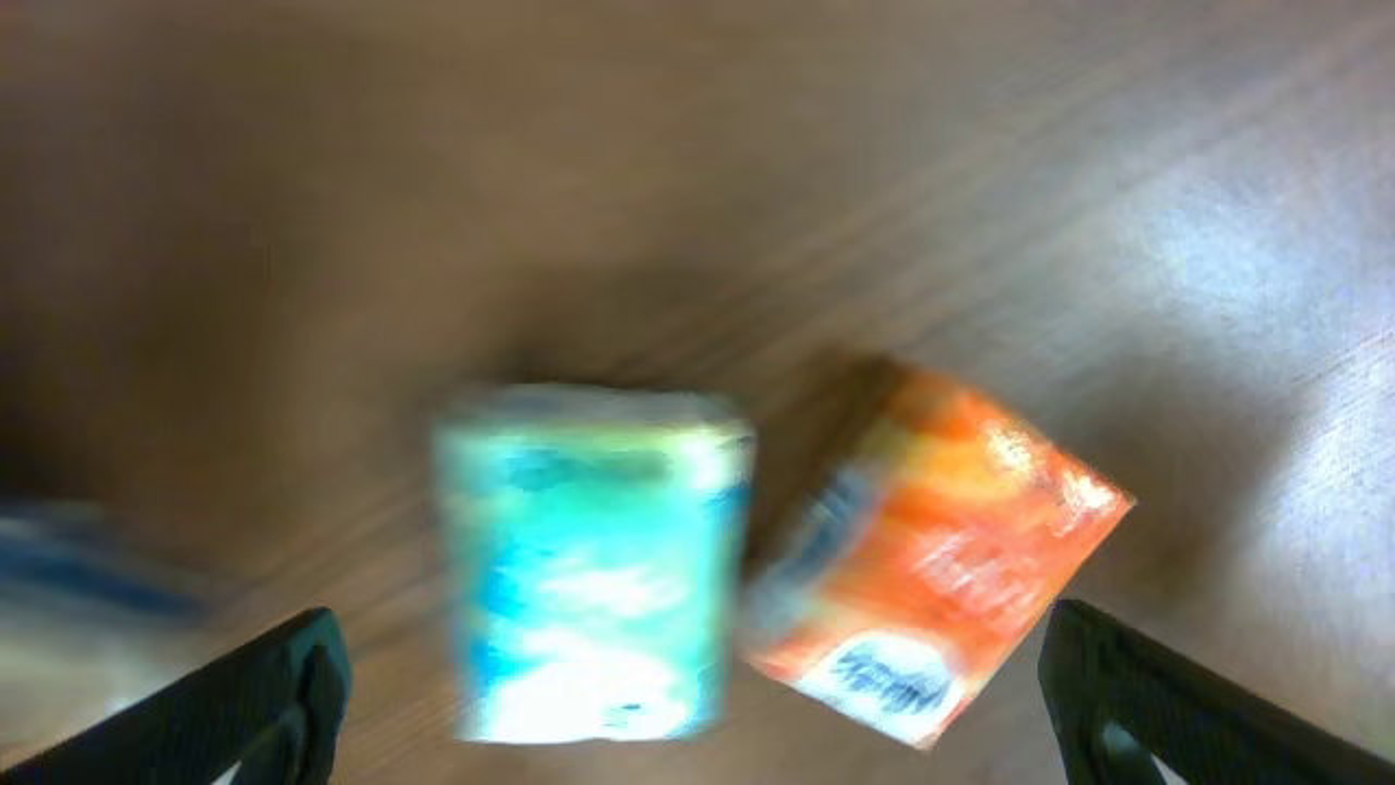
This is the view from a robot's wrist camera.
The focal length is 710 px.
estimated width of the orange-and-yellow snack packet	5.5 cm
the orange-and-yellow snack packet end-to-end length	7.7 cm
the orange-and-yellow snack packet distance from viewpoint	15.0 cm
